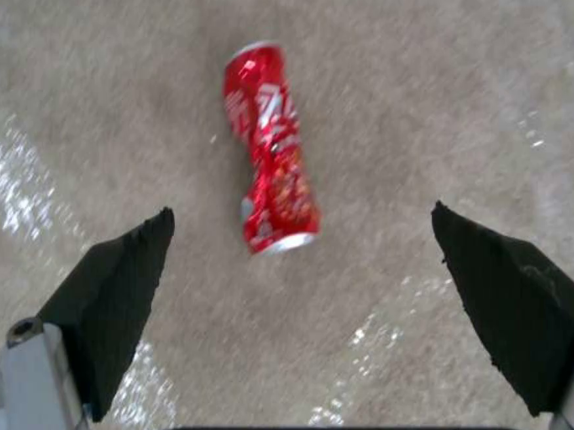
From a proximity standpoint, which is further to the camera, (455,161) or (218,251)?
(455,161)

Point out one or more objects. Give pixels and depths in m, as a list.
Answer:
- can (271, 148): 0.245 m

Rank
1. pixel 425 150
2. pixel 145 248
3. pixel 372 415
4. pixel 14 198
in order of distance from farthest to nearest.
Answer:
1. pixel 425 150
2. pixel 372 415
3. pixel 14 198
4. pixel 145 248

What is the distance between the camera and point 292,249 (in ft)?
0.94

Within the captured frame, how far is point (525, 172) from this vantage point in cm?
37.2

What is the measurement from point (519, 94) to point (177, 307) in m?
0.42

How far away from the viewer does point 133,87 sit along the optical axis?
0.27 m

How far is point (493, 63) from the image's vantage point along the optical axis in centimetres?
38.2

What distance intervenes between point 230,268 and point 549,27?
1.500ft

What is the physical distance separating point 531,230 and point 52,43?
1.610ft

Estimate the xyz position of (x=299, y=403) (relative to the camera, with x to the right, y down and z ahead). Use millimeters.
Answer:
(10, 120, 270)

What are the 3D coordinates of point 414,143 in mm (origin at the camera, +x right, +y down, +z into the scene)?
(133, -56, 337)

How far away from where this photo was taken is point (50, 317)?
0.07m

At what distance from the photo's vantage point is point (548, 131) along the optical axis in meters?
0.39

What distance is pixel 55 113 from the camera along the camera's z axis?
0.824 ft

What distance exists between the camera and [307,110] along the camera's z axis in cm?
31.2

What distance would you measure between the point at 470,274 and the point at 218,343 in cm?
20.5

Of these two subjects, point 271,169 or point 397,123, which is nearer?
point 271,169
